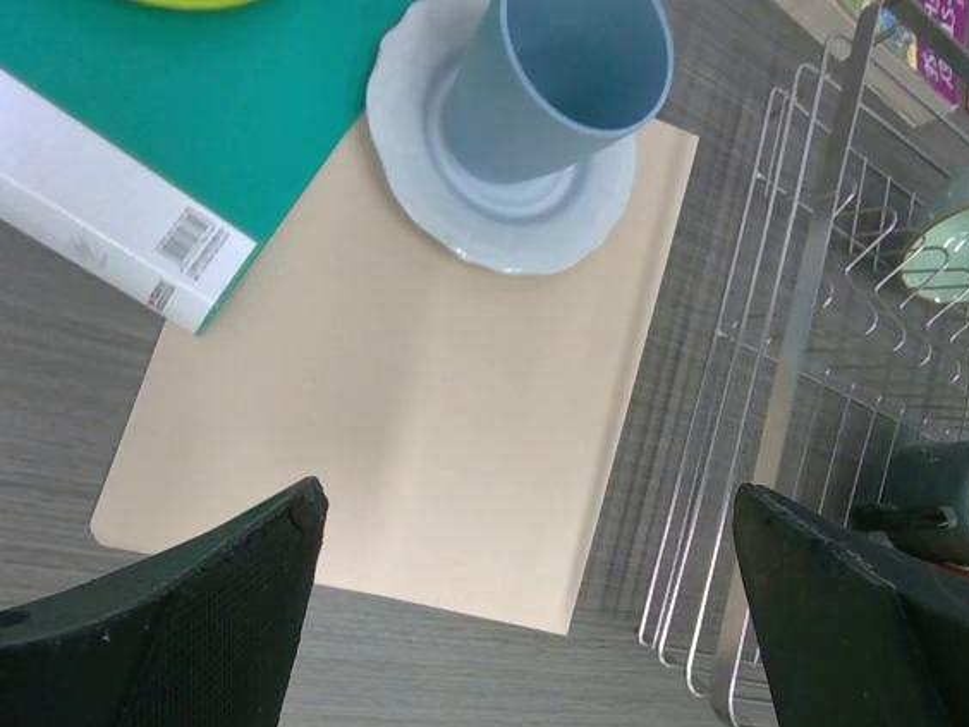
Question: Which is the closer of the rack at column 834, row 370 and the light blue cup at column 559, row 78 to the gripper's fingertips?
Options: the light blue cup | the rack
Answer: the light blue cup

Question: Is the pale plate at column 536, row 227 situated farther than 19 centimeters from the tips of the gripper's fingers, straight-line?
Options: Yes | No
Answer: Yes

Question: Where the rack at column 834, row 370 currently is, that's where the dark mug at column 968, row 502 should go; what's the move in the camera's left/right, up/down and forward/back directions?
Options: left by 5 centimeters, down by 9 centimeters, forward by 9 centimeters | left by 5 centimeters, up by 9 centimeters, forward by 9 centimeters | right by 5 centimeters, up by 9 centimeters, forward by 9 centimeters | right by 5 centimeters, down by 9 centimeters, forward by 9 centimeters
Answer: left by 5 centimeters, up by 9 centimeters, forward by 9 centimeters

